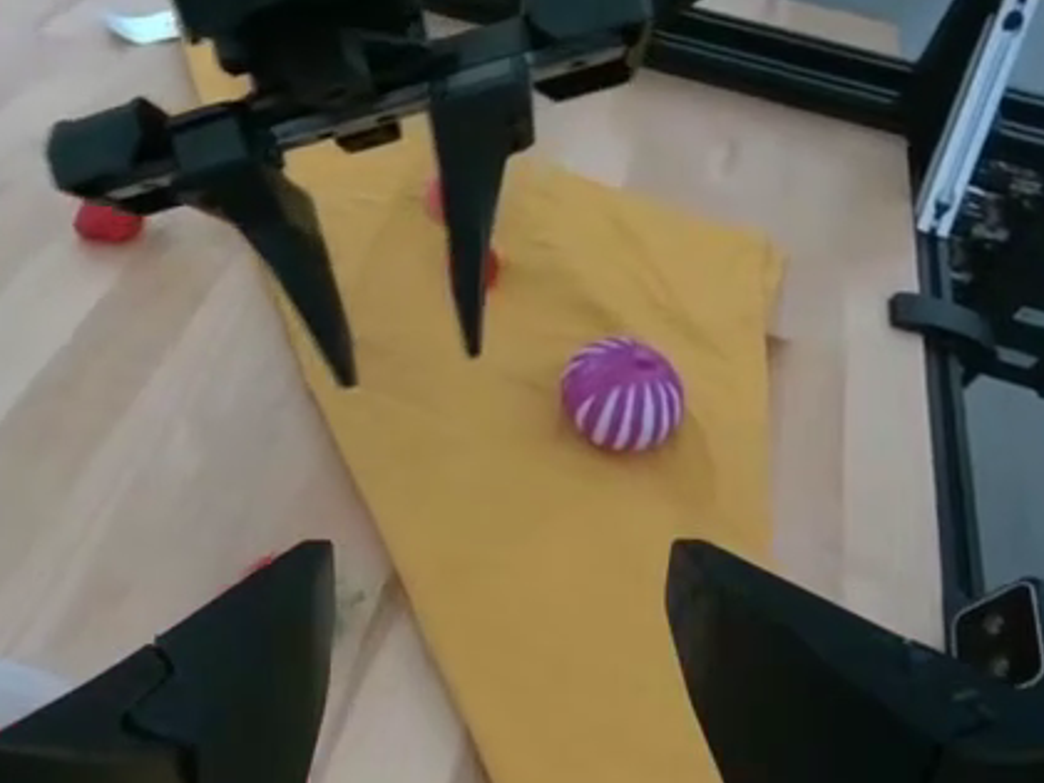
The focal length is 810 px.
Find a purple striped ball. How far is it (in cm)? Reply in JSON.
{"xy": [620, 376], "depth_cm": 35.4}
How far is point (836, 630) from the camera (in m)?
0.077
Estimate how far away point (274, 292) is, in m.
0.419
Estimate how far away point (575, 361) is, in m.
0.369
